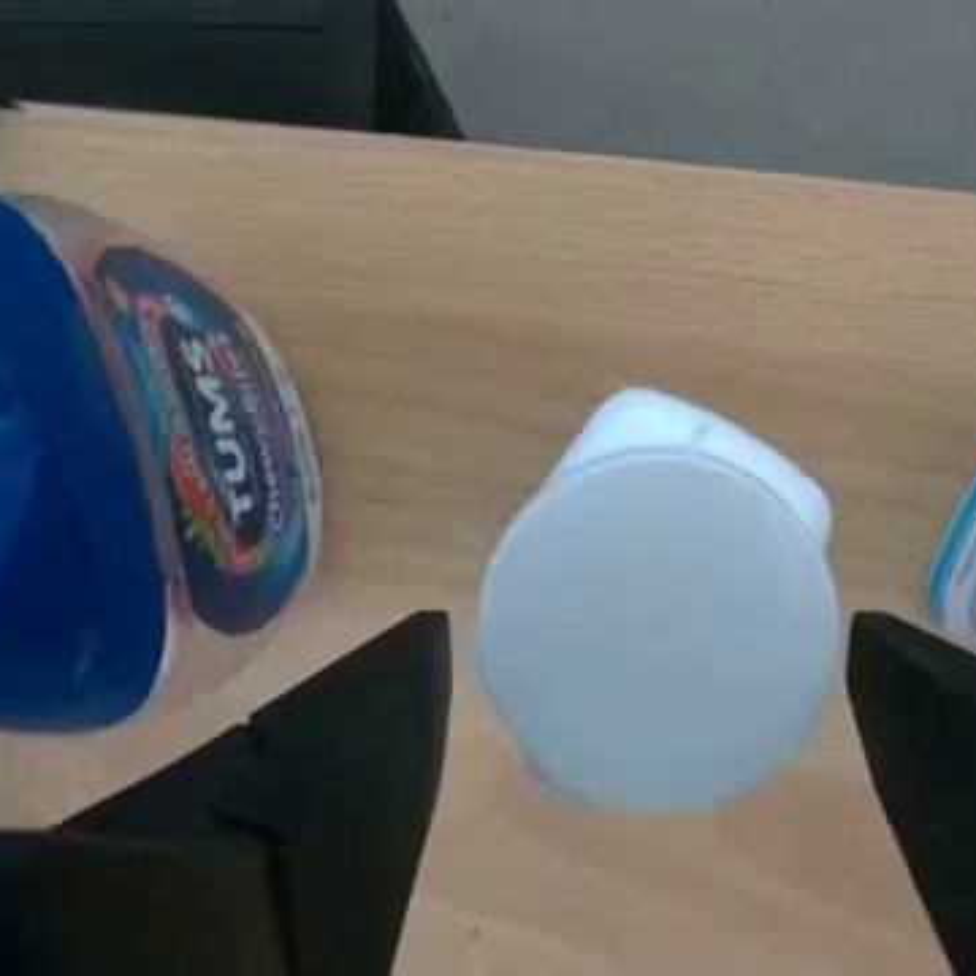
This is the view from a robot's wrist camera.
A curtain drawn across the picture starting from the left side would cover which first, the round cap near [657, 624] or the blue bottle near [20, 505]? the blue bottle
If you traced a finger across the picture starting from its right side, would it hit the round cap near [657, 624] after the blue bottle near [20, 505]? no
